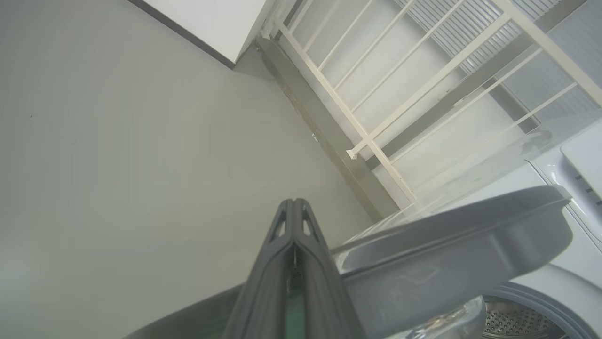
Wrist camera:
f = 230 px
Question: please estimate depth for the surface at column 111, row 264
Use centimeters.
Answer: 48.7 centimeters

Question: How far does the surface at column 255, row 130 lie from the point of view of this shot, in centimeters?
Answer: 105.7 centimeters

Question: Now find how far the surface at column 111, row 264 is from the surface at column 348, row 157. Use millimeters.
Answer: 953 millimeters

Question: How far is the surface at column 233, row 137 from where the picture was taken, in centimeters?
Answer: 94.7 centimeters

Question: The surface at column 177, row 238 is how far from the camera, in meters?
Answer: 0.602 meters

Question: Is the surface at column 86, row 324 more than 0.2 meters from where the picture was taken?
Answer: Yes

